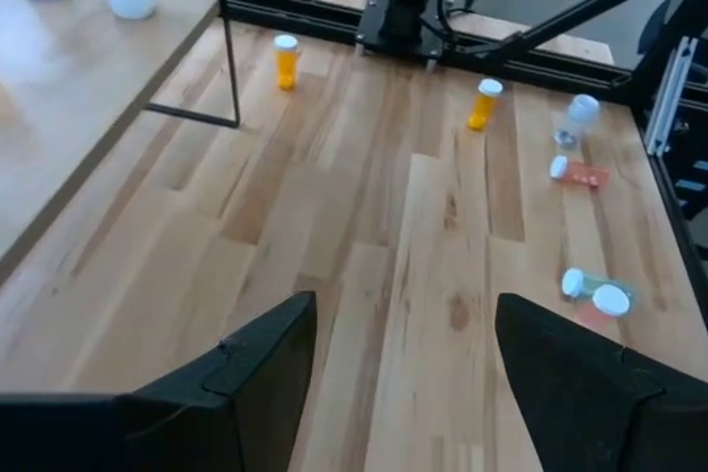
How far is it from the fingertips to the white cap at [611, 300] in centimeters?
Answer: 30.1 centimetres
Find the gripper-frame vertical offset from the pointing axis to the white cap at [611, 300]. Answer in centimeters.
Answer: down: 11.0 centimetres
